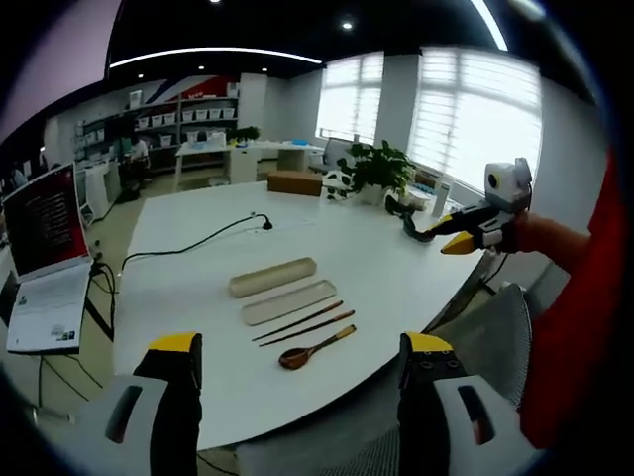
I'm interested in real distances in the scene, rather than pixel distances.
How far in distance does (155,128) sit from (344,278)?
6.210 m

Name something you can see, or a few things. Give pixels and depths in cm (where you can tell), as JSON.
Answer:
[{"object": "red sleeve", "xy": [584, 327]}, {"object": "large white table", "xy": [396, 268], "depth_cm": 64.1}]

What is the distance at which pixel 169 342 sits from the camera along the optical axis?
80 mm

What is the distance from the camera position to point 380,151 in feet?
3.346

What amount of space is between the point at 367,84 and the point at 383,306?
4.127m

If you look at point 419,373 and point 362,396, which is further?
point 362,396

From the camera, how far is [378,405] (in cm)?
27.4

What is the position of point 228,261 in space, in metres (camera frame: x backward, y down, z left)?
(-0.579, 0.060, 0.238)

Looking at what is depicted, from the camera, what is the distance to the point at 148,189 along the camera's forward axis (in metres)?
3.372

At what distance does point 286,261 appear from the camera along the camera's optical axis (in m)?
0.612

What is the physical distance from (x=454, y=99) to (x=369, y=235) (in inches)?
107.77

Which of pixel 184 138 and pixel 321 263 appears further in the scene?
pixel 184 138

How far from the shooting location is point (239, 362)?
0.327 meters

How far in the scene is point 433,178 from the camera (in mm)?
1754

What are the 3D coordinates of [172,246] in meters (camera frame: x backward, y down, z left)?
(-0.599, 0.019, 0.462)

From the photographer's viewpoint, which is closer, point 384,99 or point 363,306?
point 363,306

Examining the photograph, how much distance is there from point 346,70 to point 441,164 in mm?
2947

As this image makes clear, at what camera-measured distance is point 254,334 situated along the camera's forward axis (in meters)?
0.389
